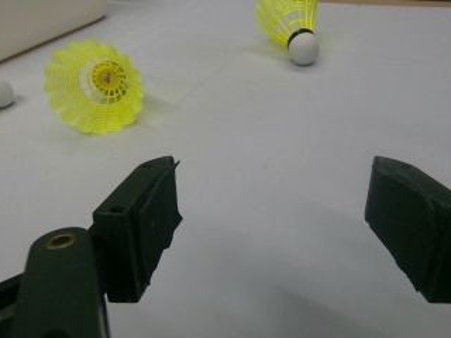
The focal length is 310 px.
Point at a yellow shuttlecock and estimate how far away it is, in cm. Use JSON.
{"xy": [93, 85], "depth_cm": 24.7}
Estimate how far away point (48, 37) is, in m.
0.385
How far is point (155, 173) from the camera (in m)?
0.087
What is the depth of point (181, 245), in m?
0.149
